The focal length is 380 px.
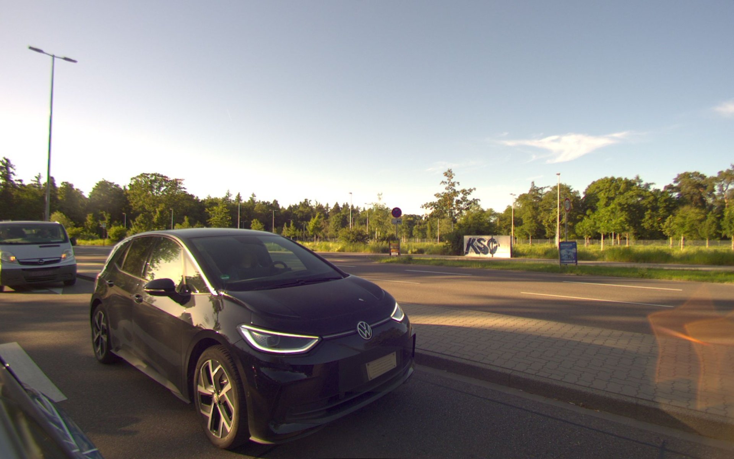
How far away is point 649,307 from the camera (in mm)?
7365

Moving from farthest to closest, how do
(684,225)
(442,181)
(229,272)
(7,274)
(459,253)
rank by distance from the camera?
(684,225)
(442,181)
(459,253)
(7,274)
(229,272)

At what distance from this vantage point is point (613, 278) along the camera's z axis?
1369 centimetres

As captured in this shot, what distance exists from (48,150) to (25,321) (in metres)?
21.5

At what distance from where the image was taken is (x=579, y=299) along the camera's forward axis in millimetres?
8351

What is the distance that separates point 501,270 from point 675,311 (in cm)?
988

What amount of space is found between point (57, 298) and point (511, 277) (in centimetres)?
1353

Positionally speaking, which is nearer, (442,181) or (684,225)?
(442,181)

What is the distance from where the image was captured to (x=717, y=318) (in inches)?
252

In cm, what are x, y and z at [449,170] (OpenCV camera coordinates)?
(667, -428, 2884)

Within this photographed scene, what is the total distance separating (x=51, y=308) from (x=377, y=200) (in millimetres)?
49168

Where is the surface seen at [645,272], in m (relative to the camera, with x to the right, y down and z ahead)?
(10.15, 1.55, 13.63)

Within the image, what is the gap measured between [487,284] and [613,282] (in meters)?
4.21

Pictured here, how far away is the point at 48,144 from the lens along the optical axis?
22.9m

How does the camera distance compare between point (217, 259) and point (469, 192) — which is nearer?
point (217, 259)

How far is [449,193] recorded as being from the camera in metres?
29.1

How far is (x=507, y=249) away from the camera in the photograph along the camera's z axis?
24.5 m

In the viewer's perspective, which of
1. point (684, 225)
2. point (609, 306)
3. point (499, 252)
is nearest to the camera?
point (609, 306)

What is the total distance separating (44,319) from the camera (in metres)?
6.98

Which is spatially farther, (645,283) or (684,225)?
(684,225)

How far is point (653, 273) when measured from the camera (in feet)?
46.0

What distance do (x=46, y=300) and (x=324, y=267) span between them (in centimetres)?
864

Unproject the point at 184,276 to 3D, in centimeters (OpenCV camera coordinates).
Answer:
(-199, 53, 430)
